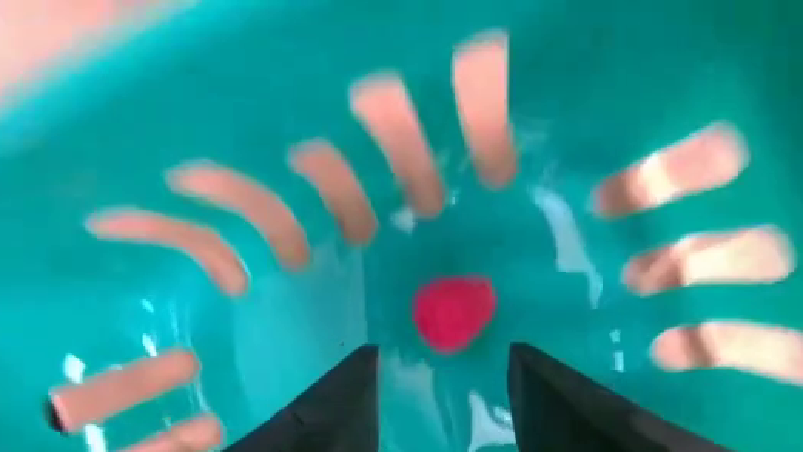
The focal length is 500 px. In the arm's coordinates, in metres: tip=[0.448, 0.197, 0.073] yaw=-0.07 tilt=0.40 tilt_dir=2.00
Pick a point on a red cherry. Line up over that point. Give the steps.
Red cherry: pixel (456, 300)
Where the gripper would land: (470, 328)
Offset right in the picture: about -0.005 m
Offset up in the picture: about 0.011 m
Picture right, in the arm's axes = (cos(yaw), sin(yaw)) = (cos(-0.07), sin(-0.07)) = (0.998, -0.070)
Picture up, in the arm's axes = (-sin(yaw), cos(yaw)) = (0.070, 0.998)
Move = offset right * picture right + offset up * picture up = -0.005 * (0.998, -0.070) + 0.011 * (0.070, 0.998) = (-0.004, 0.011) m
Goal = tip + move = (0.448, 0.197) + (-0.004, 0.011) = (0.444, 0.208) m
Distance to move = sqrt((-0.004)^2 + 0.011^2) = 0.012 m
Lined up before the move (within 0.02 m)? 0.012 < 0.02, so yes
